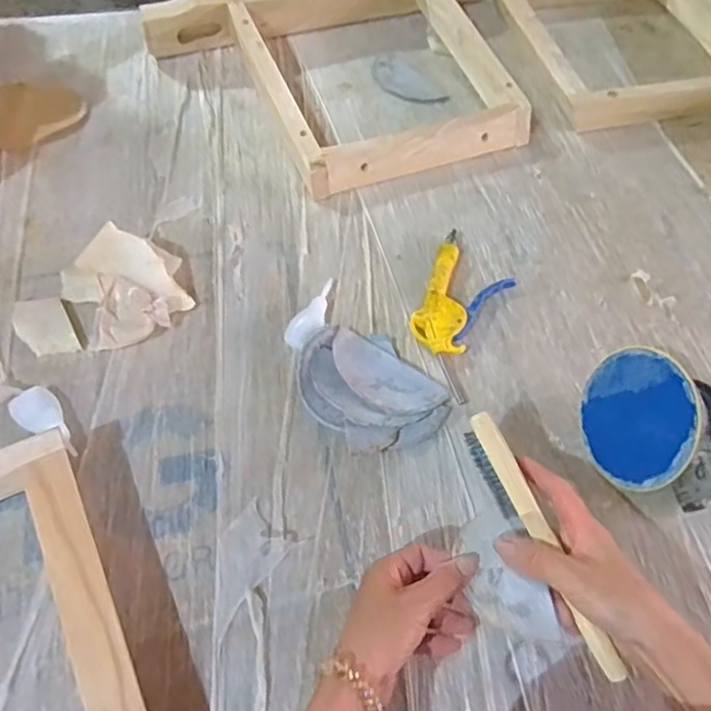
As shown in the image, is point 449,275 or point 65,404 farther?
point 449,275

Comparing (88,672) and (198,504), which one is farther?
(198,504)

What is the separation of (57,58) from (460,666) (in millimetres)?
833

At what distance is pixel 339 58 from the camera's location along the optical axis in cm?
83.6

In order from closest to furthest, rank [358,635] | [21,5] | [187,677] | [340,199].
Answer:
[358,635], [187,677], [340,199], [21,5]

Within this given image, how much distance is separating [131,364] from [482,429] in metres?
0.33

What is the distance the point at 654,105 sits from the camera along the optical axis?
30.09 inches

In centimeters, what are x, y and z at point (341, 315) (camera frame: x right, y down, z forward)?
(-1.3, -4.0, 62.4)

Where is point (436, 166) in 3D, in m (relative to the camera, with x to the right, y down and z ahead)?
(0.095, -0.221, 0.723)

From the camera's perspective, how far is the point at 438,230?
2.241 ft

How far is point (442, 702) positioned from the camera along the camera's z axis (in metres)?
0.45

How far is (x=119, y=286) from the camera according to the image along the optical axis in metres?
0.59

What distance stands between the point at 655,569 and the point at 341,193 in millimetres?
489

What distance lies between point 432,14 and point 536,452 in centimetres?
62.6

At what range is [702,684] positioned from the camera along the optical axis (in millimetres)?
357

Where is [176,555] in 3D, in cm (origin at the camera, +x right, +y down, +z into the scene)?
(-14.2, 15.9, 50.3)

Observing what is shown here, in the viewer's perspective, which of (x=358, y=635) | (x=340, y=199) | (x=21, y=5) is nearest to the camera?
(x=358, y=635)

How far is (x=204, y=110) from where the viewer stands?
769 millimetres

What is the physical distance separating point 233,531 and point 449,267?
333 mm

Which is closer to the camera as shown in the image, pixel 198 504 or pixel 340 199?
pixel 198 504

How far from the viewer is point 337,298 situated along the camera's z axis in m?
0.63

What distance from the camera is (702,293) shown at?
0.64 m

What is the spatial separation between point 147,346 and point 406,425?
254 millimetres
